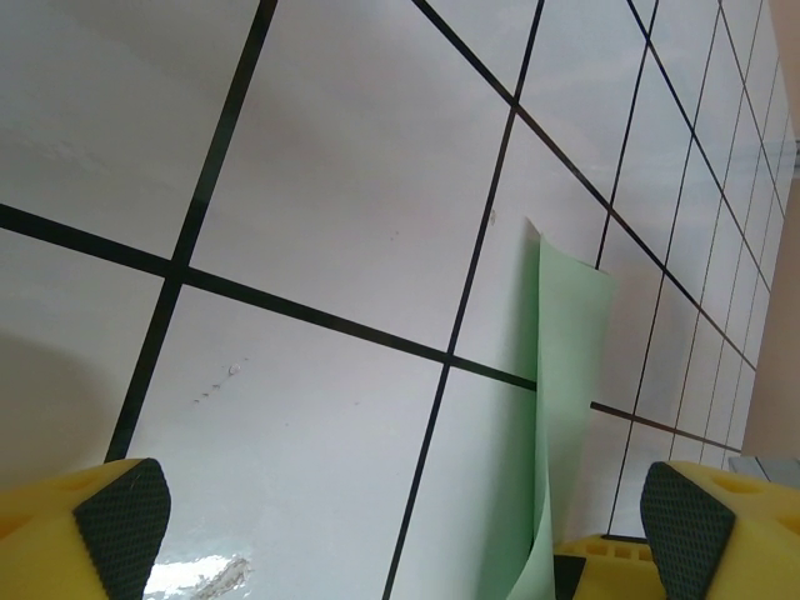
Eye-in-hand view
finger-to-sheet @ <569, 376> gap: 7 in.
